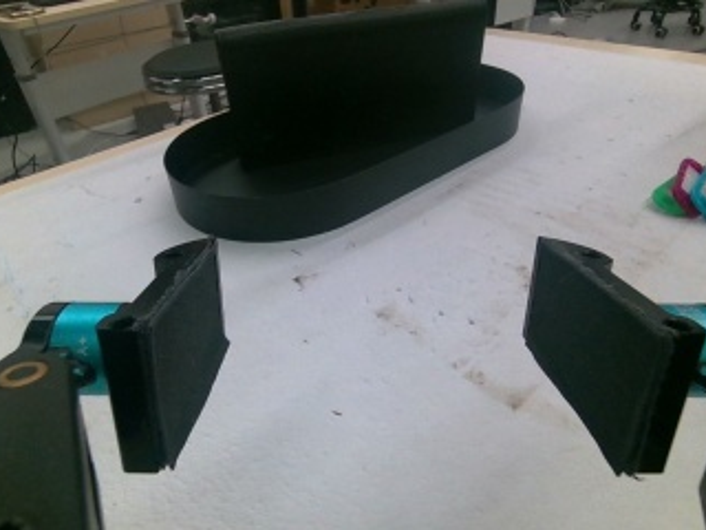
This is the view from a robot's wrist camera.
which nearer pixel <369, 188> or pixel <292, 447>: pixel <292, 447>
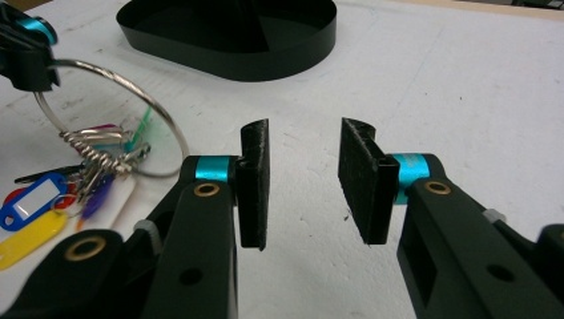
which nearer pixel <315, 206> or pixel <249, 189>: pixel <249, 189>
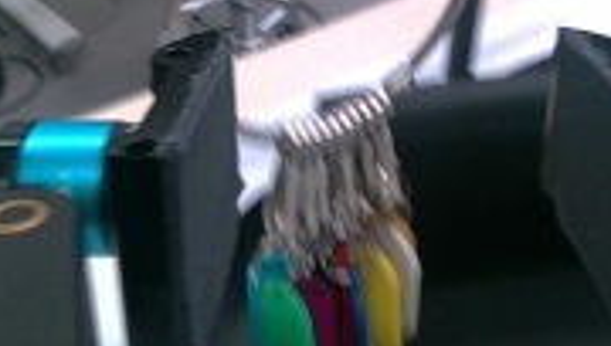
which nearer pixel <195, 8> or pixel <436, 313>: pixel <436, 313>
